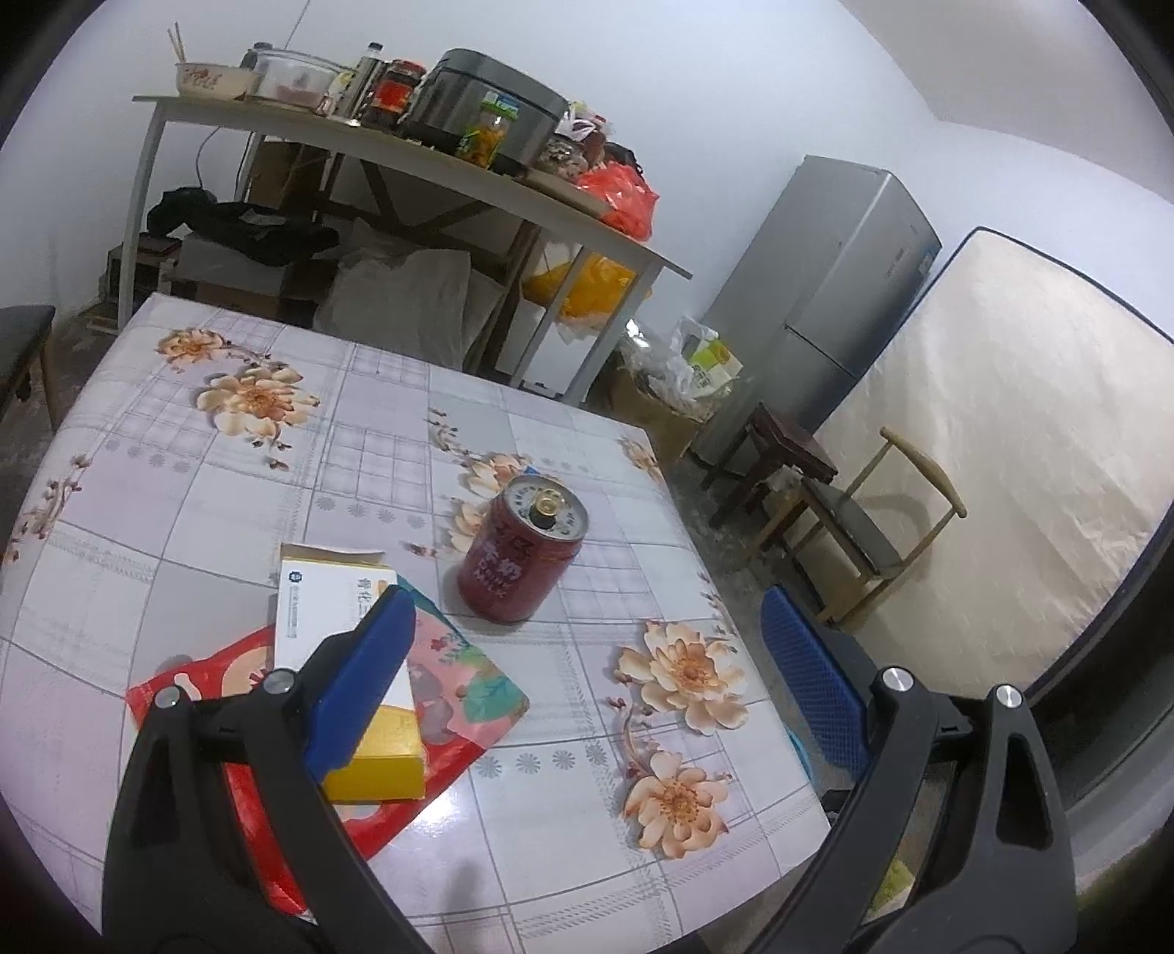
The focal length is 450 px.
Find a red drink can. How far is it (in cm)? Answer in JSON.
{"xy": [523, 558], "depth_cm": 26.8}
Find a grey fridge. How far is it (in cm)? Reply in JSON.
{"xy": [830, 294], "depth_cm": 162.5}
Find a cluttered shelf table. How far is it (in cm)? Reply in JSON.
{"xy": [412, 147], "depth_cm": 53.8}
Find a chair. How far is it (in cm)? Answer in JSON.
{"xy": [874, 529], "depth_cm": 131.6}
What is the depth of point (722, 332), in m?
2.120
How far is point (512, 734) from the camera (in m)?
0.237
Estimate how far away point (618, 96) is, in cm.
152.3
